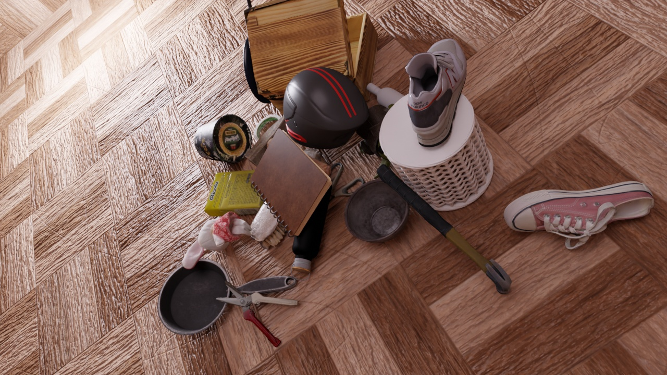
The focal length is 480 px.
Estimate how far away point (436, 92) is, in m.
0.81
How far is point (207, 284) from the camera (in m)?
1.11
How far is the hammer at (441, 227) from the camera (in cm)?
90.3
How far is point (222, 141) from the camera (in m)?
1.29
